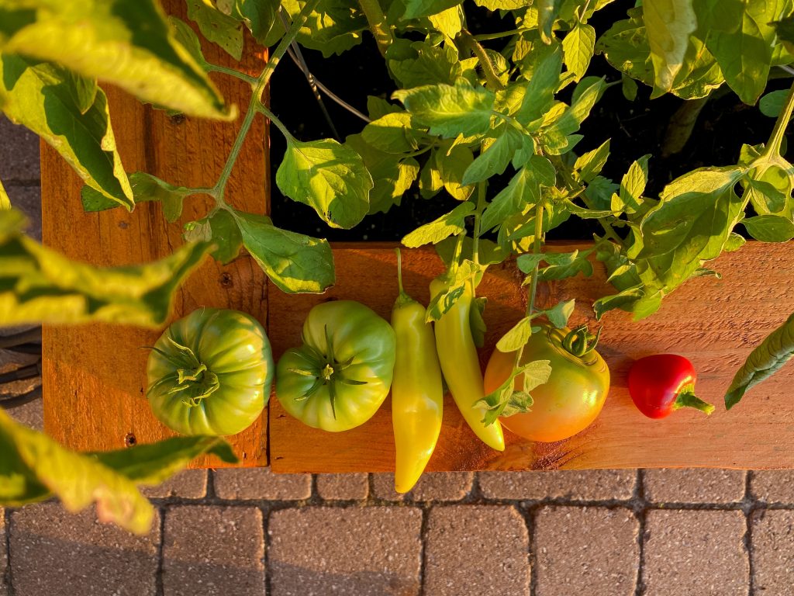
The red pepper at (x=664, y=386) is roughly 4.0cm across.
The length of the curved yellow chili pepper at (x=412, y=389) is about 14.6cm.
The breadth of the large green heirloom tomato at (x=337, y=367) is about 7.7cm.
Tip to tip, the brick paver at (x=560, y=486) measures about 14.0cm.
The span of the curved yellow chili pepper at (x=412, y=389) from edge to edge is 3.1cm.
